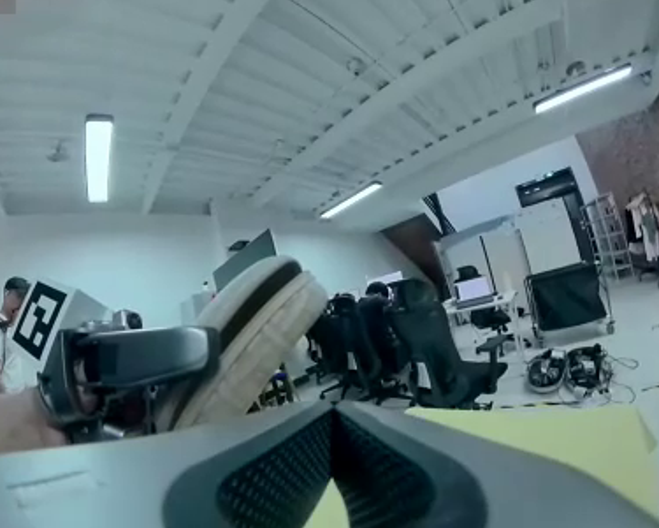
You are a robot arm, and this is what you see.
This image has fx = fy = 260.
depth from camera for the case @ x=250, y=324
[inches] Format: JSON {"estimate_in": 6.0}
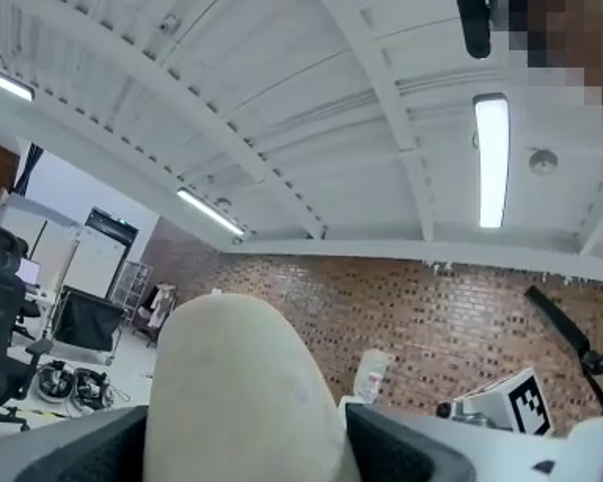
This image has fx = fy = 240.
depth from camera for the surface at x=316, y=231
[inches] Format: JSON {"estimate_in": 140.4}
